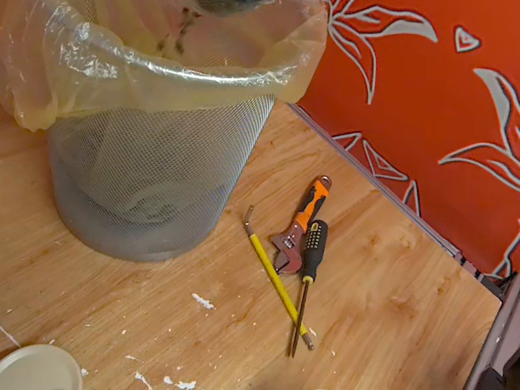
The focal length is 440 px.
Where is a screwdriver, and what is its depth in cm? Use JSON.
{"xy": [316, 233], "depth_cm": 62.5}
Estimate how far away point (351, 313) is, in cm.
58.6
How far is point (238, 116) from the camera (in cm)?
40.5
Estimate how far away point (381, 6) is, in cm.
76.0
